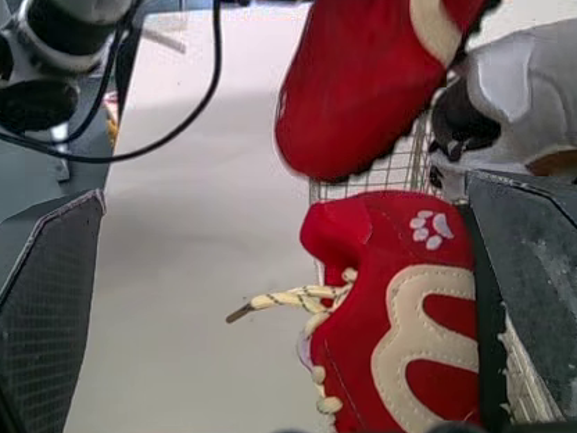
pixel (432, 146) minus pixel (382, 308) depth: 56 mm
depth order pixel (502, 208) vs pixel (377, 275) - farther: Pixel (377, 275)
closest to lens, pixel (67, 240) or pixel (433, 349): Pixel (67, 240)
